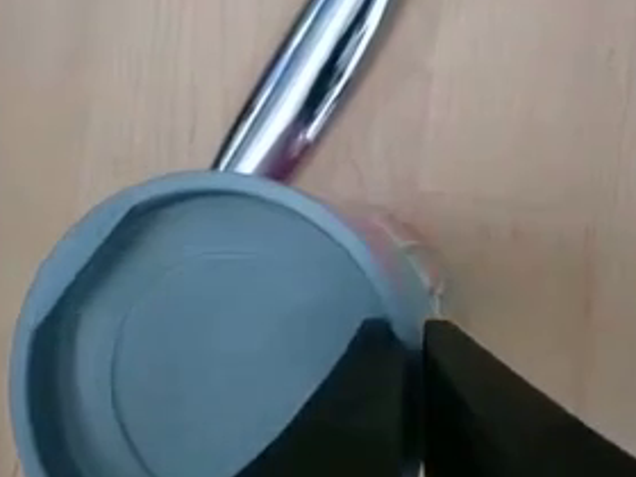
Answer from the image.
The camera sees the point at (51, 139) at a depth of 20 cm.
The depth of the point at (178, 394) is 12 cm.
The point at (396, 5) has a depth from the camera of 18 cm.
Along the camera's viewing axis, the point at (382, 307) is 11 cm out.
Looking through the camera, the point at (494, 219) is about 17 cm away.
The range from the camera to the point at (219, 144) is 19 cm.
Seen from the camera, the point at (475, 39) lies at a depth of 17 cm.
